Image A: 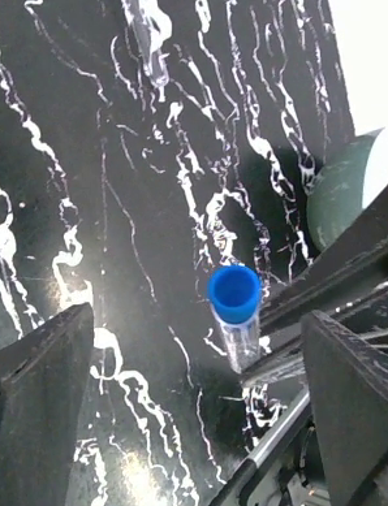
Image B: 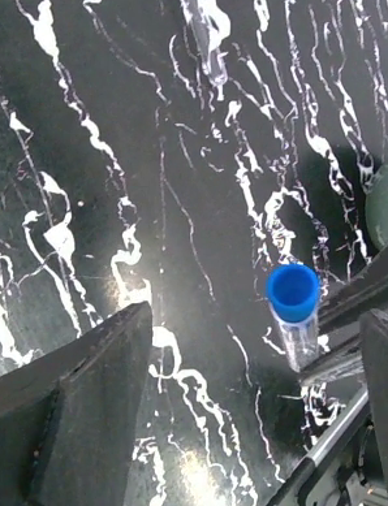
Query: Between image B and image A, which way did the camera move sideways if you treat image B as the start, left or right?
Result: right
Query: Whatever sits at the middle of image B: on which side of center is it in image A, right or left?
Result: left
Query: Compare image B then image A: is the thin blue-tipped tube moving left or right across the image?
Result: left
